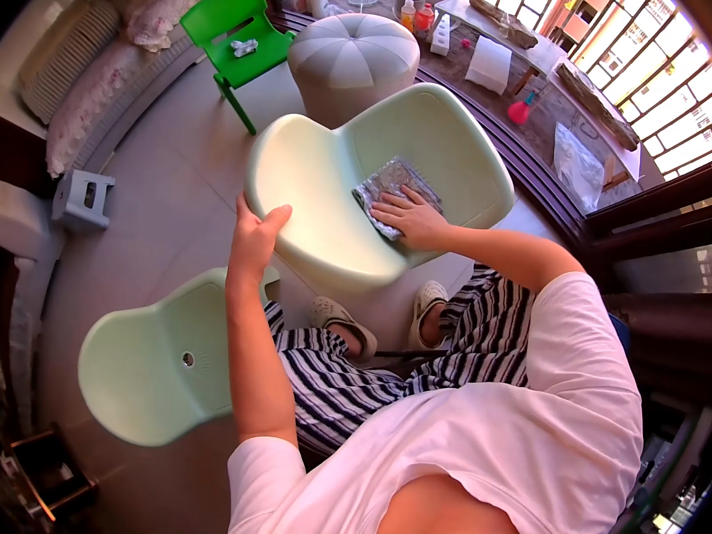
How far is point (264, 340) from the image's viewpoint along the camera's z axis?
0.302 meters

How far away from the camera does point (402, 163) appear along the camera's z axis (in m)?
0.495

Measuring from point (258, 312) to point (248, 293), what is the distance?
2.8 cm

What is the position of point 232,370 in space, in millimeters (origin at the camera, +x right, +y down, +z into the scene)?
(-147, 124, 289)

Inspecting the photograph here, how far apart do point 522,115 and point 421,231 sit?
3.128 ft

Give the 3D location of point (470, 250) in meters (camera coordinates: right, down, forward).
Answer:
(0.171, -0.025, 0.386)

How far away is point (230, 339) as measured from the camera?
11.43 inches

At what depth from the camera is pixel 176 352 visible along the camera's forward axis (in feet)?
1.767

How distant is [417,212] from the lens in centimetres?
47.8

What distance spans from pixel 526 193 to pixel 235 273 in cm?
103.4

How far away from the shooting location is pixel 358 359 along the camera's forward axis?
2.214 ft

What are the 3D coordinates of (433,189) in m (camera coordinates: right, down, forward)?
(0.150, -0.148, 0.499)

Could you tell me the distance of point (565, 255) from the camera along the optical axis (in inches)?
10.84

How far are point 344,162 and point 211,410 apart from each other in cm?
63.1

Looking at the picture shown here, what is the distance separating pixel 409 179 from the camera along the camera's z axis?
504mm

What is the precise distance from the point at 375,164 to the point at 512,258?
0.332 meters

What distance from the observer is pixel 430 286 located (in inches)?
31.09
